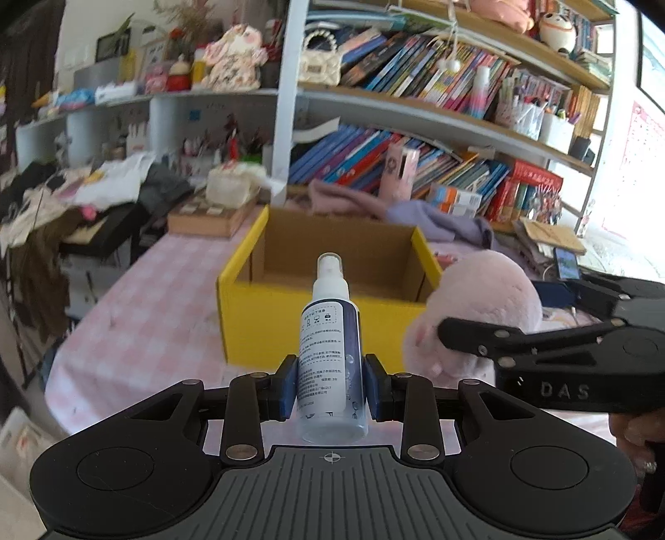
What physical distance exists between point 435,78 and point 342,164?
1.187ft

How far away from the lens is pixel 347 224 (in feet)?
1.545

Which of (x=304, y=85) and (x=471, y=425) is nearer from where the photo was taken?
(x=471, y=425)

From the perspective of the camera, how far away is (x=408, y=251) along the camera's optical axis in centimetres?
48.2

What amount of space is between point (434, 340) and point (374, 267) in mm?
330

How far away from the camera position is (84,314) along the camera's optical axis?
106.7 centimetres

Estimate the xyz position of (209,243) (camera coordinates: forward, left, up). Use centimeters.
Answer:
(57.9, 24.8, 8.6)

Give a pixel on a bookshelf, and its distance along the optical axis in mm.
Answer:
(457,121), 706 mm

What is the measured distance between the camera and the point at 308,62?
59.9 centimetres

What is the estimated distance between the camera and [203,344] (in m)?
0.364

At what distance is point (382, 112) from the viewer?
87.2 cm

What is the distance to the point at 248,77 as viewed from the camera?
0.608 m

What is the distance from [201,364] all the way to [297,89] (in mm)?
658

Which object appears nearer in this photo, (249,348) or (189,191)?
(249,348)

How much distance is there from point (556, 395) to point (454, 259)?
62.7cm

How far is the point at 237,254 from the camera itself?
0.328 meters

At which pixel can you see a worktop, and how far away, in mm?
(145,332), 358 mm

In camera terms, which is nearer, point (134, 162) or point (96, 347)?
point (96, 347)

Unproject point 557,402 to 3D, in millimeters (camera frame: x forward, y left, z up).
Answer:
(90, -85, -44)
